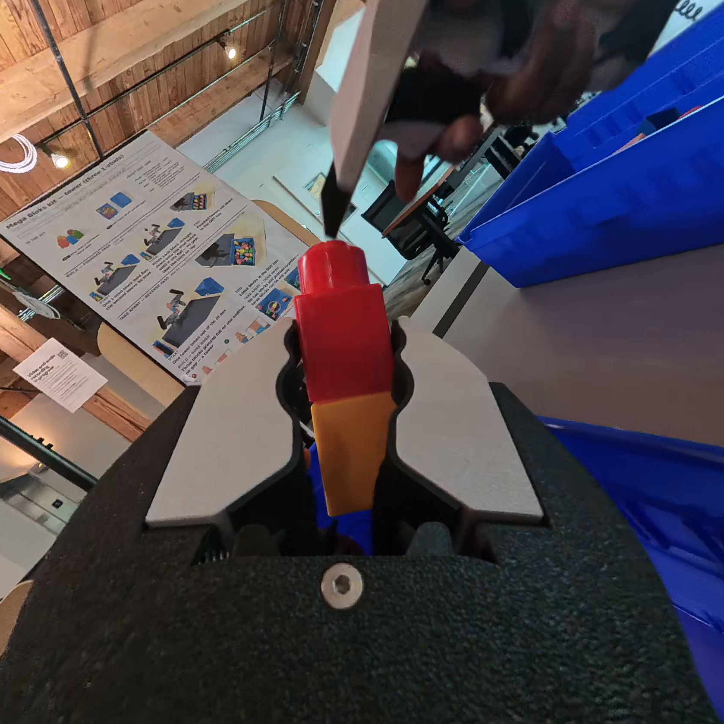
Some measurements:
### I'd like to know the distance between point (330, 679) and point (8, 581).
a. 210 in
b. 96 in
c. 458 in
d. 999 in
a. 210 in

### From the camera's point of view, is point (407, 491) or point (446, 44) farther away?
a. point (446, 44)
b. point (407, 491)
a. point (446, 44)

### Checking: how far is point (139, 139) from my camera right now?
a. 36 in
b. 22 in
b. 22 in

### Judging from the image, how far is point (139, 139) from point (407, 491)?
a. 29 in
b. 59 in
a. 29 in

